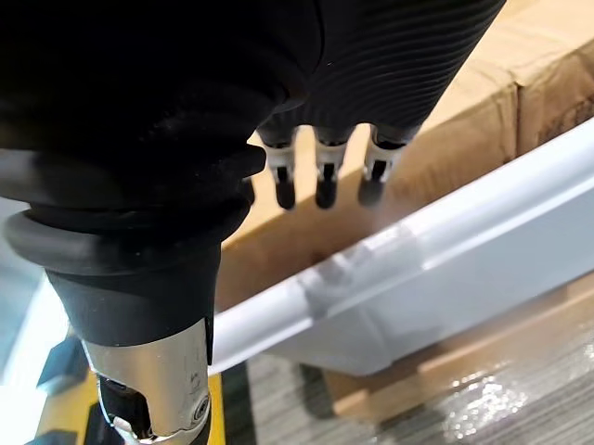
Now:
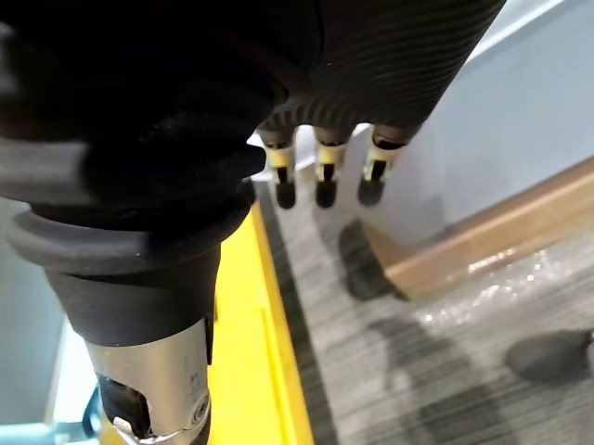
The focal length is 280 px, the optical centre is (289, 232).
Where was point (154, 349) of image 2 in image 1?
on the gripper
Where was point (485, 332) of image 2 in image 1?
out of view
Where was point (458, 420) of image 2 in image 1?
out of view
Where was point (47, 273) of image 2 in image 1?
on the gripper
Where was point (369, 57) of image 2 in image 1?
on the gripper
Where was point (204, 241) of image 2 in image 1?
on the gripper
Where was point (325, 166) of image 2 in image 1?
on the gripper
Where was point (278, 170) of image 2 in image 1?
on the gripper
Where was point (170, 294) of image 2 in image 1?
on the gripper
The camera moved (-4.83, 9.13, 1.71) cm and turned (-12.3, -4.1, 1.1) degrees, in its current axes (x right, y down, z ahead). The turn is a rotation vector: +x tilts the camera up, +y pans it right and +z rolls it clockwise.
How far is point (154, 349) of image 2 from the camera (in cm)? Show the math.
Match in image 1: it moves with the camera, so can't triangulate
Estimated depth ≈ 7.9 cm
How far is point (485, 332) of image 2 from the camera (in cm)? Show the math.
Match in image 1: out of view, so can't triangulate
Estimated depth ≈ 46.3 cm
